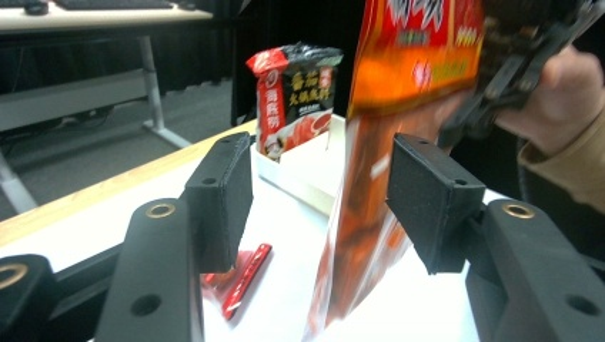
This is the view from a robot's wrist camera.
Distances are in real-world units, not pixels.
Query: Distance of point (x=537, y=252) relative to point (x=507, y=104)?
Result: 20.1 cm
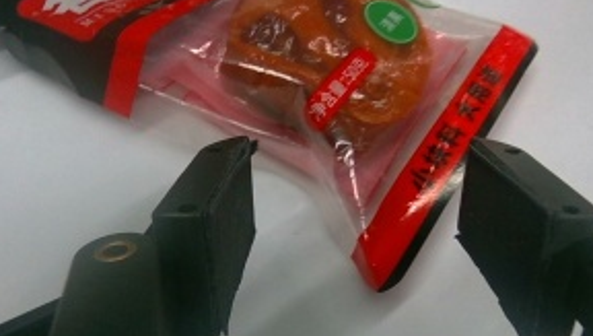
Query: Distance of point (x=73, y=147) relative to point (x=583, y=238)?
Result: 12.5 cm
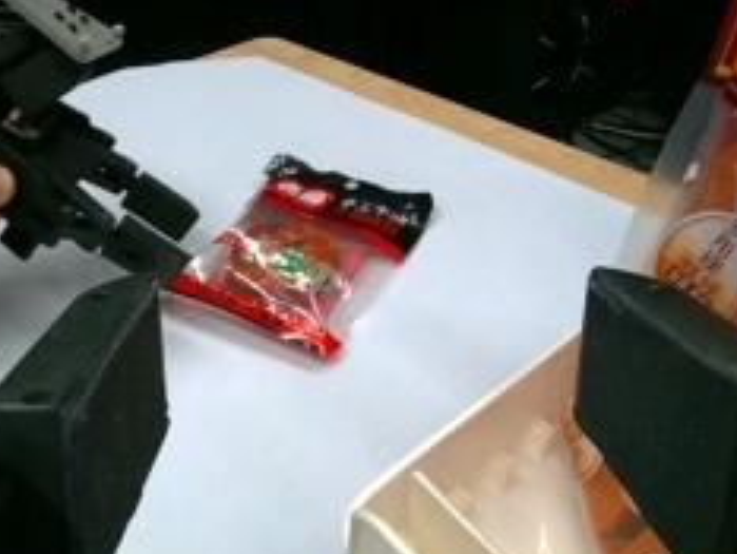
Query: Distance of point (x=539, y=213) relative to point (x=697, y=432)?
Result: 37.7 cm
